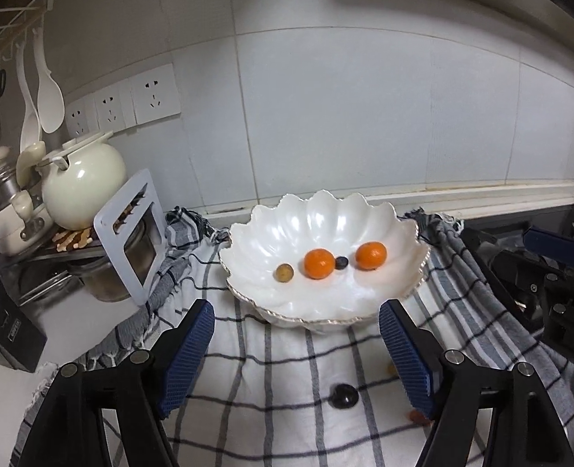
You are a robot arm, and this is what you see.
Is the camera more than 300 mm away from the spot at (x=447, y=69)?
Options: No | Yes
Yes
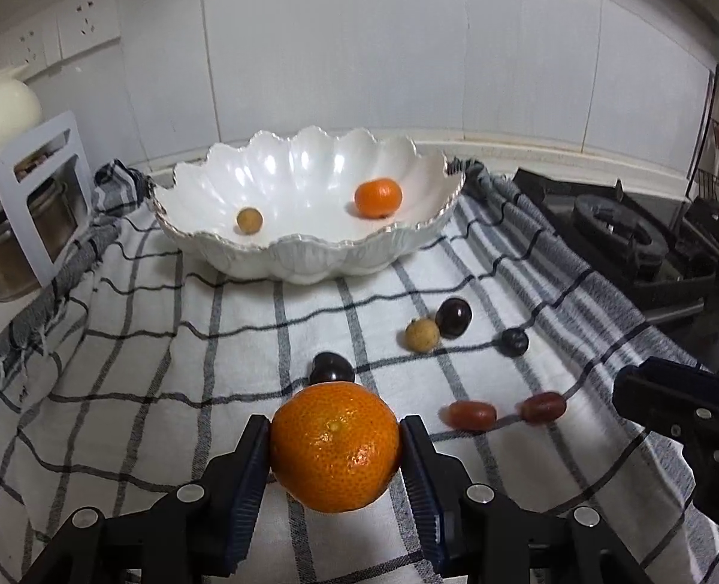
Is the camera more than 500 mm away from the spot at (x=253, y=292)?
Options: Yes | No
No
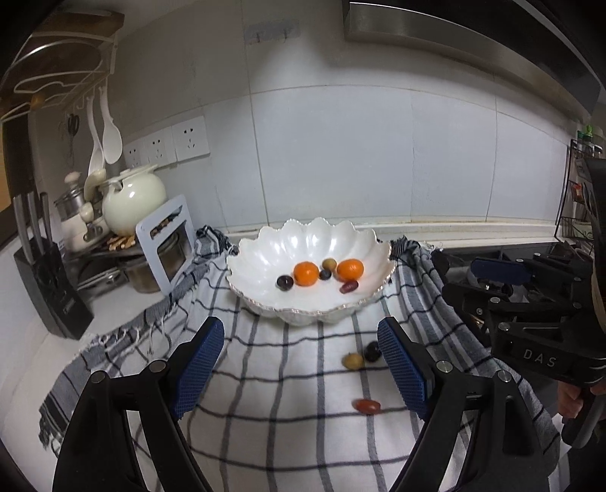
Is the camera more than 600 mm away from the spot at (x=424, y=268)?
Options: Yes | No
No
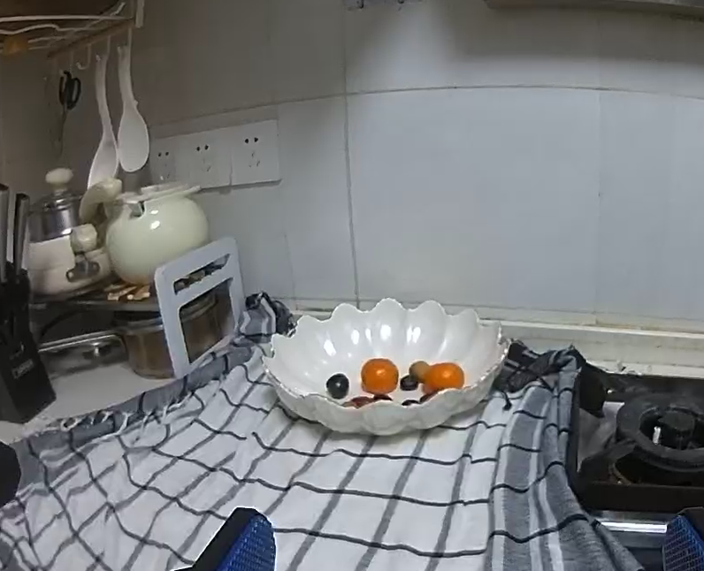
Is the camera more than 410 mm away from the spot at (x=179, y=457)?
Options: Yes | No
Yes
